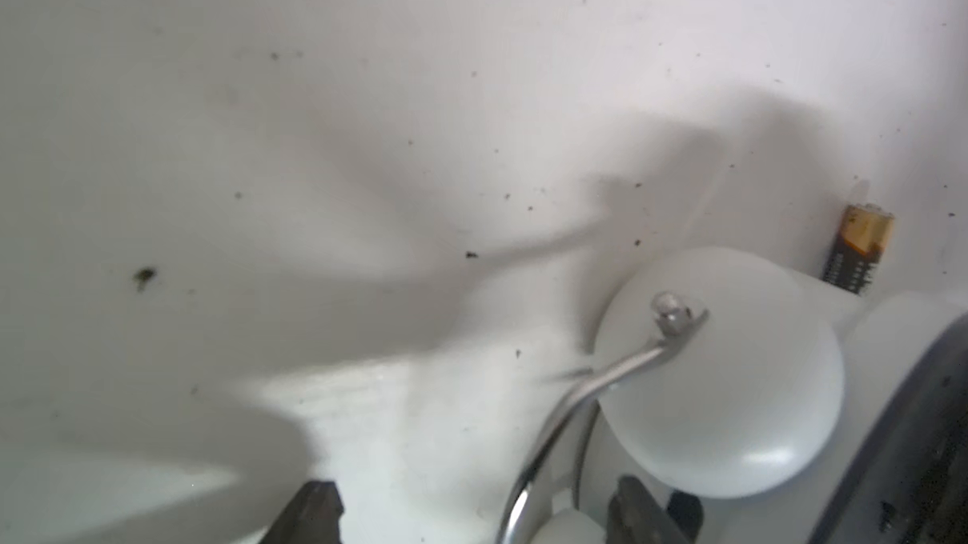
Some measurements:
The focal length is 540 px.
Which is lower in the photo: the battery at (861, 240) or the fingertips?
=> The fingertips are lower in the photo.
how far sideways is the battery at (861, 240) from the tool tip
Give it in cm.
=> About 13.7 centimetres to the right.
